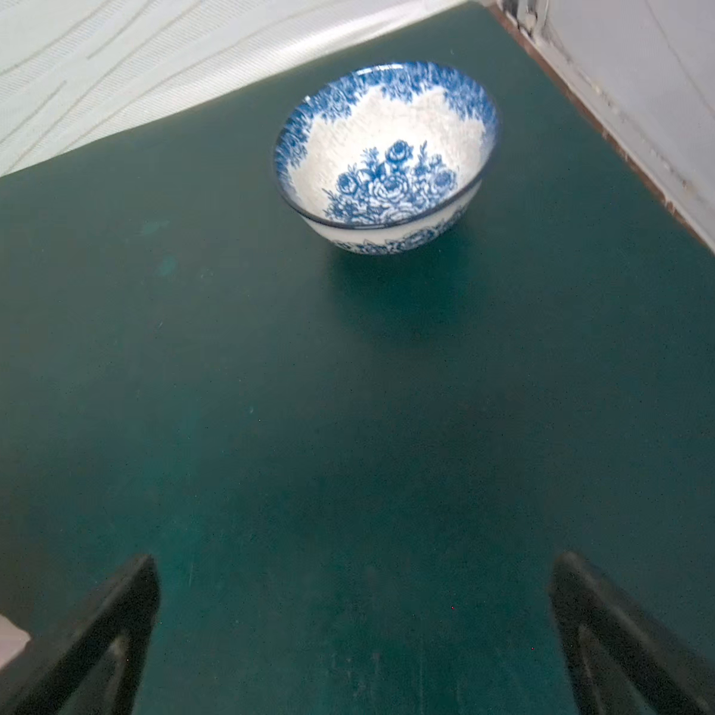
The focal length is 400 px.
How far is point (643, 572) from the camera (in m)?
0.158
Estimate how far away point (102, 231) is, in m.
0.318
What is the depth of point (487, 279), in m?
0.229
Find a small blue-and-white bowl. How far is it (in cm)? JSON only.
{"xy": [384, 147], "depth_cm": 25.0}
